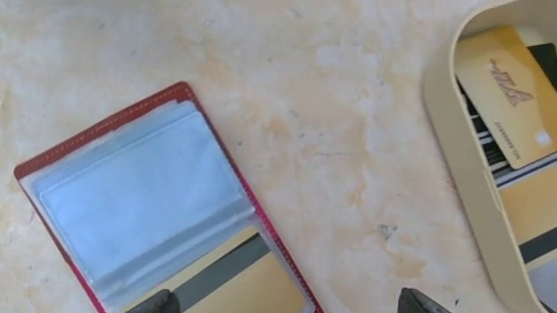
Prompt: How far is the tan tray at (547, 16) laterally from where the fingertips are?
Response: 6.0 in right.

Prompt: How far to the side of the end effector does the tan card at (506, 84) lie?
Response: 5.0 in right.

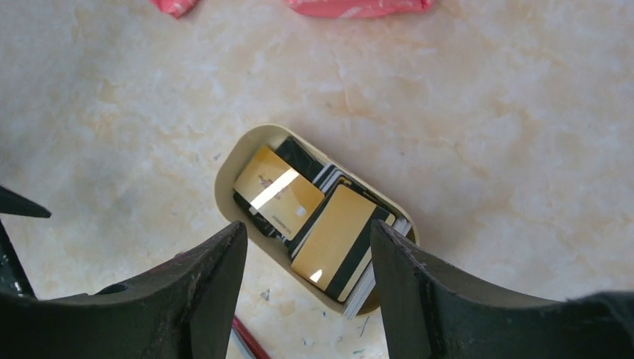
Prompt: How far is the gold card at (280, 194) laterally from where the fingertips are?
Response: 1.2 in left.

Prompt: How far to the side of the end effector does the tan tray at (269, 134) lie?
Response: 1.7 in left.

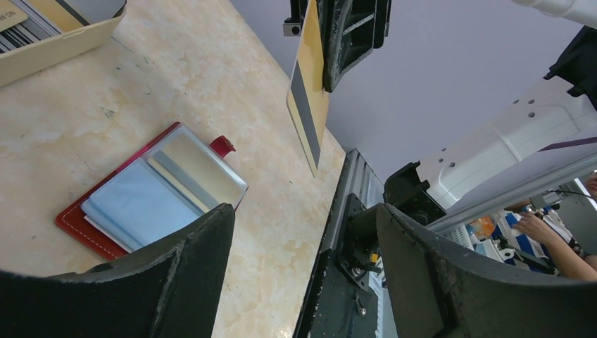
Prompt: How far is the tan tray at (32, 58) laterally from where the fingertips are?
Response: 7.1 in left.

